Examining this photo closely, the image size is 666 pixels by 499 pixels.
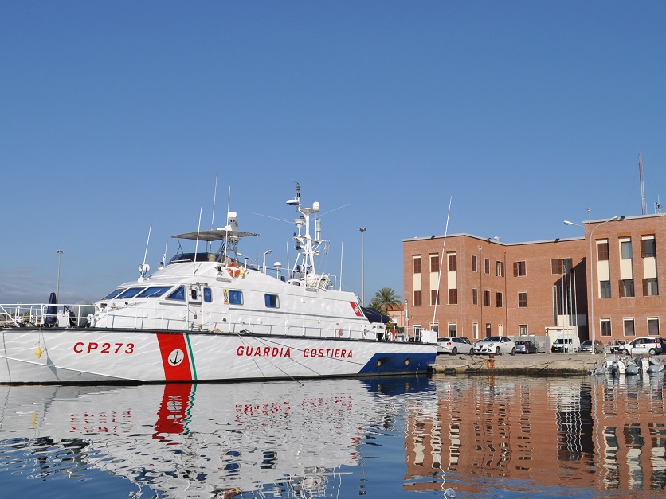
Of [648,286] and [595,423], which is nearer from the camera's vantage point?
[595,423]

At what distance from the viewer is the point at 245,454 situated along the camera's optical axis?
36.9ft

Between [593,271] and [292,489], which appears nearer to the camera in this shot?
[292,489]

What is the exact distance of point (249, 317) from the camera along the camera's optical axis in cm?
2994

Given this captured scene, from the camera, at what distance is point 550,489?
8436 mm

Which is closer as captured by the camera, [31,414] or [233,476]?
[233,476]

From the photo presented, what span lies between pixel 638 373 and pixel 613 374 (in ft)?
4.06

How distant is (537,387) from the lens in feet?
90.7

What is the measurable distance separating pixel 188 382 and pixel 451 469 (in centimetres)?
1897

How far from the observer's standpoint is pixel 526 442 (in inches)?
486

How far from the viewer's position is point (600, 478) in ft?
29.4

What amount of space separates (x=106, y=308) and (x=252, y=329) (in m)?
5.84

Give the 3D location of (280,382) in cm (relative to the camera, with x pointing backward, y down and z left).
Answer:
(-2959, 536, 209)

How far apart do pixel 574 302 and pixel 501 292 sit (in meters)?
7.16

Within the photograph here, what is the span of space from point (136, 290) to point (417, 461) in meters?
19.3

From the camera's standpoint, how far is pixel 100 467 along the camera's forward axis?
10.3 m

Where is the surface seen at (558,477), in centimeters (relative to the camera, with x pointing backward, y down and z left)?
(-910, 286, -282)

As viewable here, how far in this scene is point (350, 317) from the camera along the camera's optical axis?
35223mm

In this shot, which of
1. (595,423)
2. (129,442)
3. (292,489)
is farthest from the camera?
(595,423)

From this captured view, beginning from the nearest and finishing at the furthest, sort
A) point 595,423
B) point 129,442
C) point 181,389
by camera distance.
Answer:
point 129,442
point 595,423
point 181,389

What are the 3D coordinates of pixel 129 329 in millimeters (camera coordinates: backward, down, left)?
(-25725, 2775, 7090)

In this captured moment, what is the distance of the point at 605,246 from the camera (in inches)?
2390

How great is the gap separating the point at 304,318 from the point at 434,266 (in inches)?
1396
